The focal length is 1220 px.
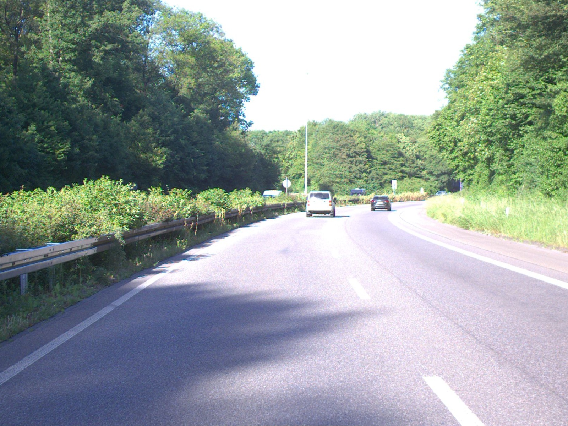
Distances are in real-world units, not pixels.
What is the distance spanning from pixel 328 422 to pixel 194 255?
2070 centimetres

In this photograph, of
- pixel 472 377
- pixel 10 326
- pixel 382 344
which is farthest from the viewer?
pixel 10 326

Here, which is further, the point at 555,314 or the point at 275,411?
the point at 555,314

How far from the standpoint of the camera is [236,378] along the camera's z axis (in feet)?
33.2

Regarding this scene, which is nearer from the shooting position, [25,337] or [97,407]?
[97,407]

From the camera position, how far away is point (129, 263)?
23077 mm

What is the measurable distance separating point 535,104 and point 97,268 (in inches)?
1899

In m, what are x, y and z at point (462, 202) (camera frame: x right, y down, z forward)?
(10.46, -0.58, 71.25)

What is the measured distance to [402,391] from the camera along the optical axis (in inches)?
373

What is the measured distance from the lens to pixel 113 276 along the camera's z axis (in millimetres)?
19948

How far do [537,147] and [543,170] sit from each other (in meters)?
6.35

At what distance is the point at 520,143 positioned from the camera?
226 ft

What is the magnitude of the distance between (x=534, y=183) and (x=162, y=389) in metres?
59.7

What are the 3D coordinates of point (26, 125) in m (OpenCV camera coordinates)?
(-16.40, -5.55, 77.50)

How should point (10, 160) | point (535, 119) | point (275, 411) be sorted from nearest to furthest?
point (275, 411), point (535, 119), point (10, 160)

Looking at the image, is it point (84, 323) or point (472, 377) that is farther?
point (84, 323)

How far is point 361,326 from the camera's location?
14.2m

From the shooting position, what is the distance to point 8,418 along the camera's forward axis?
27.1 ft

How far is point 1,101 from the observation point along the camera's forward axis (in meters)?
76.3

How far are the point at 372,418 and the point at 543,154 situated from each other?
55.3 metres

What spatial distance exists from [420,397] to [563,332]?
16.2 feet

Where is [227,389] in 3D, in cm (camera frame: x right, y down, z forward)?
(-44, 138, 955)

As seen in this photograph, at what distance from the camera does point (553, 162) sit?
56718 millimetres
